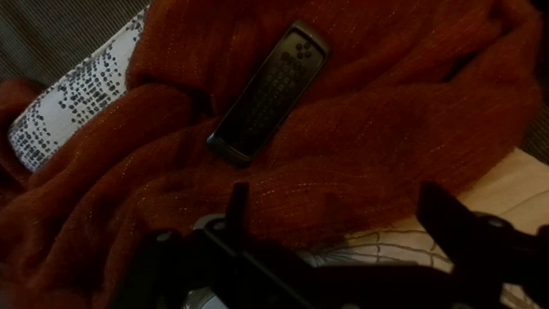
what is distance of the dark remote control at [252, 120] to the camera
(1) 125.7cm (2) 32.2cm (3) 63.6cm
(2) 32.2cm
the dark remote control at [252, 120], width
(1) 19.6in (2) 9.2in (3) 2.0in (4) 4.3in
(3) 2.0in
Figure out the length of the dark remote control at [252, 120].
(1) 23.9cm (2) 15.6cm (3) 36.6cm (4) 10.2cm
(2) 15.6cm
